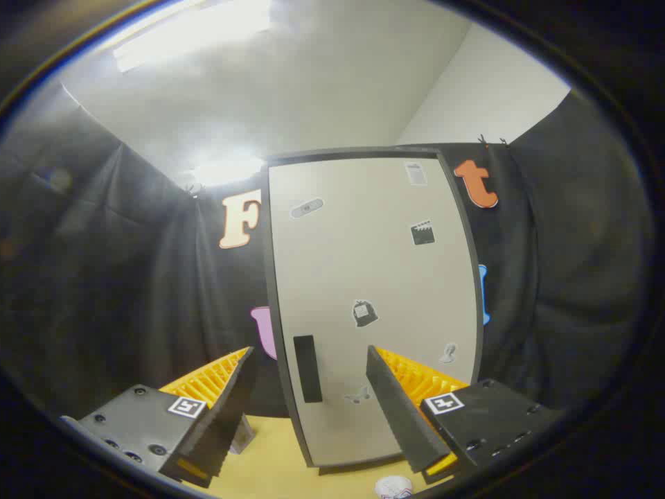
Query: Find the depth of the spot at pixel (187, 190).
[1] 1.060m
[2] 2.176m
[3] 0.517m
Result: [1] 1.060m
Query: Checking: how far is the spot at pixel (440, 239) from the spot at pixel (348, 159)?
[1] 0.592m
[2] 0.375m
[3] 0.933m
[4] 0.238m
Result: [4] 0.238m
Query: At what distance from the camera does the spot at pixel (440, 239) appear?
[1] 0.700m
[2] 0.370m
Result: [2] 0.370m
Query: The spot at pixel (244, 246) is it farther from camera than the spot at pixel (348, 159)?
[1] Yes
[2] No
Result: [1] Yes
Query: From this vantage point, how far off is the spot at pixel (264, 319)?
[1] 0.407m
[2] 0.894m
Result: [2] 0.894m
Query: Camera-to-spot at pixel (510, 288) range?
[1] 0.310m
[2] 0.751m
[3] 0.482m
Result: [2] 0.751m
